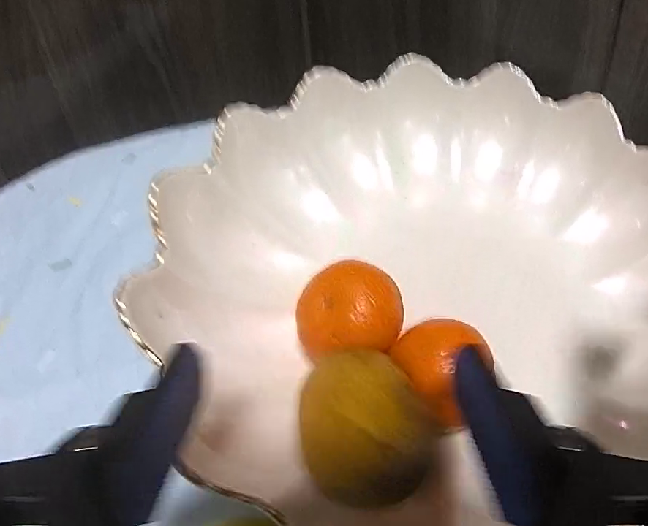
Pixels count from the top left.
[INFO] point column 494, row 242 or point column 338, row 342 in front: Point column 338, row 342
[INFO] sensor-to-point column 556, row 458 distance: 73 mm
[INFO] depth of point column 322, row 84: 256 mm
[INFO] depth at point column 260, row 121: 241 mm
